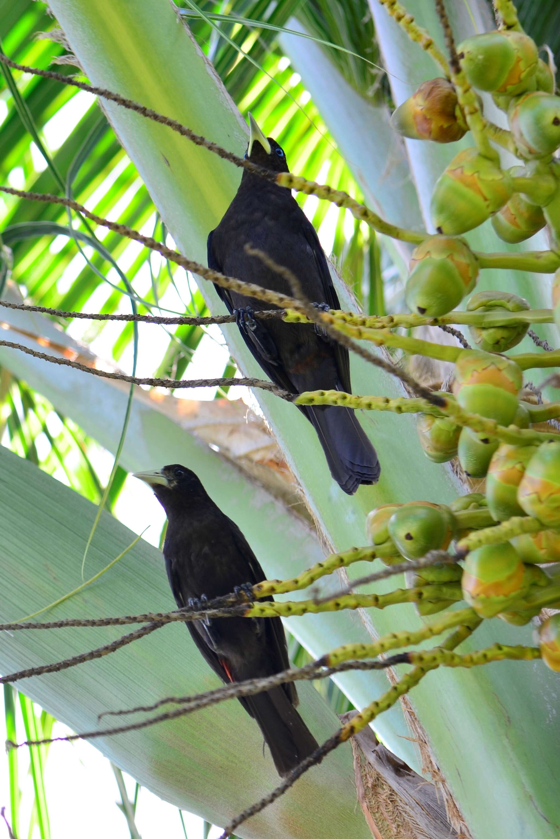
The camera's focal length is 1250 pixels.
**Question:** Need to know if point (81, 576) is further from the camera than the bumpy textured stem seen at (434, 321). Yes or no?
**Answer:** yes

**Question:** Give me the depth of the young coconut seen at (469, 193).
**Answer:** 72.5 centimetres, roughly.

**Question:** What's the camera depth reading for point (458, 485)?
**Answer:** It's about 107.9 centimetres away.

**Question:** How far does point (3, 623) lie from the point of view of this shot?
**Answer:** I'd estimate 110.6 centimetres.

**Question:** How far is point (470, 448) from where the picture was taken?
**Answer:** Around 74.8 centimetres.

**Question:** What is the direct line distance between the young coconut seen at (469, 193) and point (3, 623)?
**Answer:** That's roughly 60.8 centimetres.

